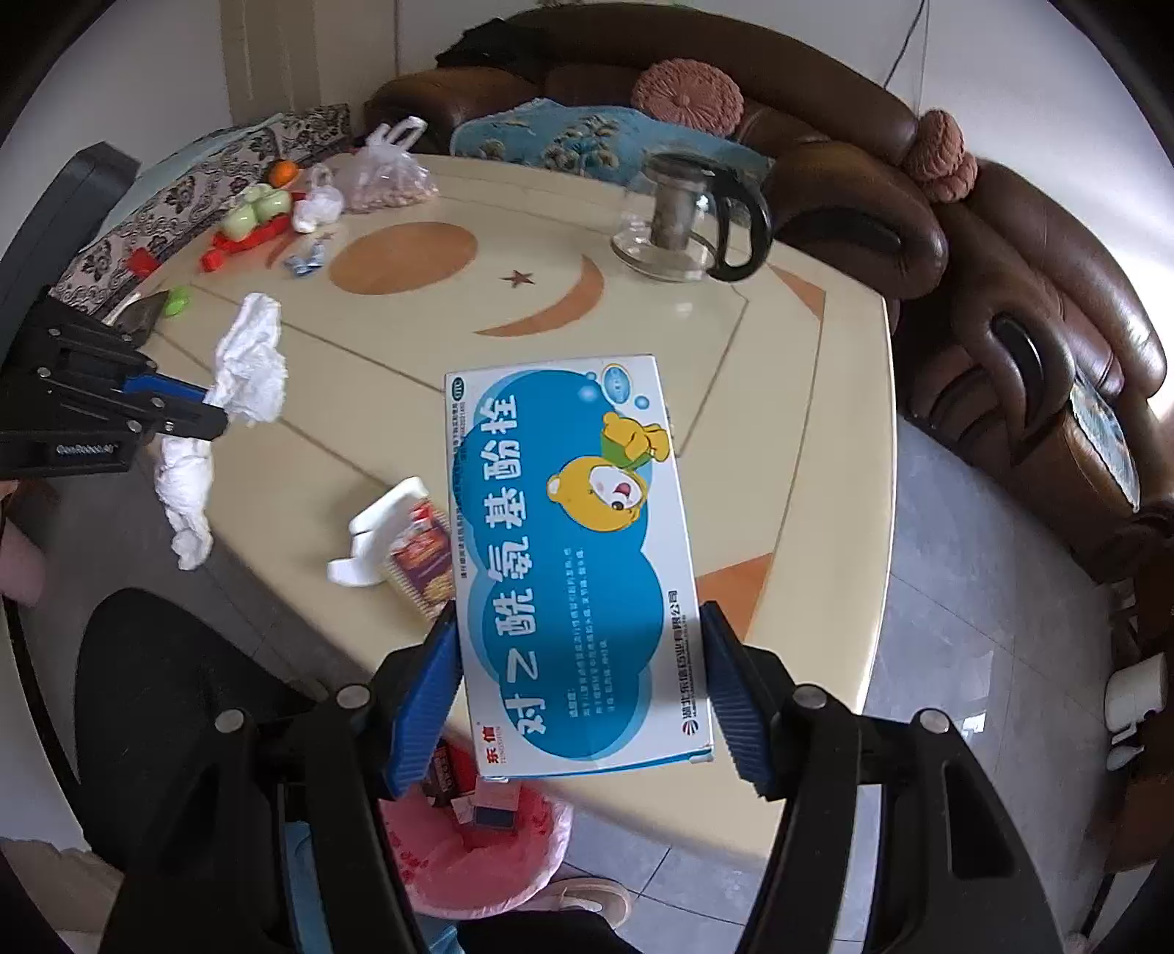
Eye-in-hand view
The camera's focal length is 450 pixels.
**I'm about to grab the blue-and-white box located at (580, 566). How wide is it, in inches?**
Approximately 2.3in.

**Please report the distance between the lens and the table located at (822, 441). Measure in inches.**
The table located at (822, 441) sits about 15.4in away.

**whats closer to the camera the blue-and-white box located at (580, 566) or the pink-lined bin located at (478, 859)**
The blue-and-white box.

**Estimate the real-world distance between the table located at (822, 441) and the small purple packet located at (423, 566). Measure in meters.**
roughly 0.369m

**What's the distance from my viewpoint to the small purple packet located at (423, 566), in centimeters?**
The camera is 27.5cm from the small purple packet located at (423, 566).

